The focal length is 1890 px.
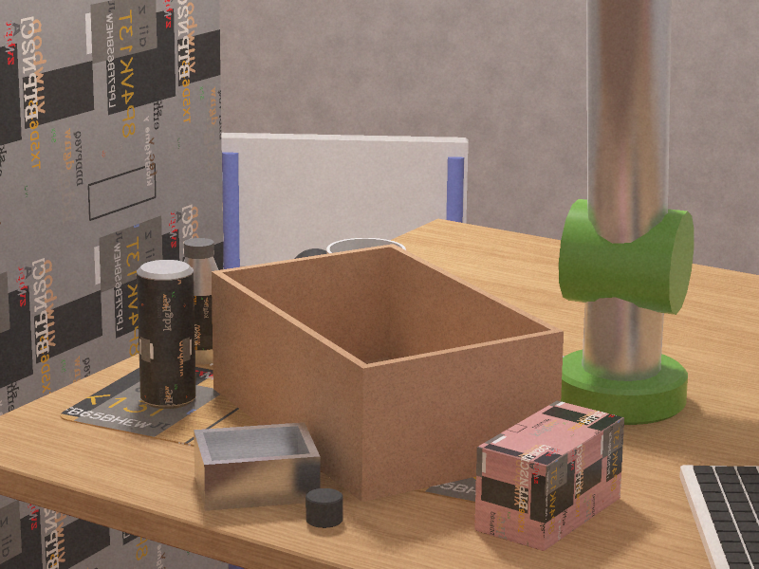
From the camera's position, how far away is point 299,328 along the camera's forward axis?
165.1 centimetres

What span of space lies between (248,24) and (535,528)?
3231 mm

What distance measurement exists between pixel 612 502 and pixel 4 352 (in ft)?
3.154

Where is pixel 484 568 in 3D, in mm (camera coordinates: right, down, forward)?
(82, 222, 1479)

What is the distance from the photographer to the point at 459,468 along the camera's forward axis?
1634 mm

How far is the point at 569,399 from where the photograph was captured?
1780 mm

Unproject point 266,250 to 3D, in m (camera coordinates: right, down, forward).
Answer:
(-0.194, -0.058, 3.234)

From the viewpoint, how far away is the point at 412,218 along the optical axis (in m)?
3.205

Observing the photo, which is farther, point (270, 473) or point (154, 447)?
point (154, 447)

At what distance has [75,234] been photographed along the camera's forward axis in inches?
93.36

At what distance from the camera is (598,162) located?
1707mm

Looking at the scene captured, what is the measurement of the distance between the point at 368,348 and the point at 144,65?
0.691 m

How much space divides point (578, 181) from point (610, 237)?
2.973 m

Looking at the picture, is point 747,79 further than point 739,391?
Yes

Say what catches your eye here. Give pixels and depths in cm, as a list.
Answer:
- box [548, 474]: 149.0 cm
- can [166, 334]: 176.2 cm

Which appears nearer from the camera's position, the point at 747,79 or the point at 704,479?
the point at 704,479

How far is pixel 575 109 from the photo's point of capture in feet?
15.183

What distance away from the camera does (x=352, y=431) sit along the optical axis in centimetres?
158.9
